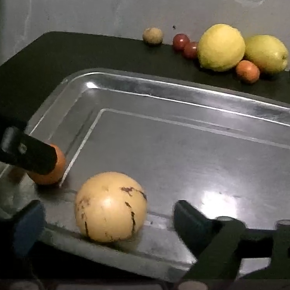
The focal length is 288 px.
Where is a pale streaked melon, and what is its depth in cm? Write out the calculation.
Location: (111, 207)
Edges: (74, 207), (147, 207)
Size in pixels = 147 − 74 = 73 px
Real size ≈ 4.6 cm
Distance = focal length × real size ÷ size in pixels = 288 × 4.6 ÷ 73 = 18.1 cm
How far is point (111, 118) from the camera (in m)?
0.285
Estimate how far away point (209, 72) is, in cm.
33.6
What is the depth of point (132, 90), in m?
0.310
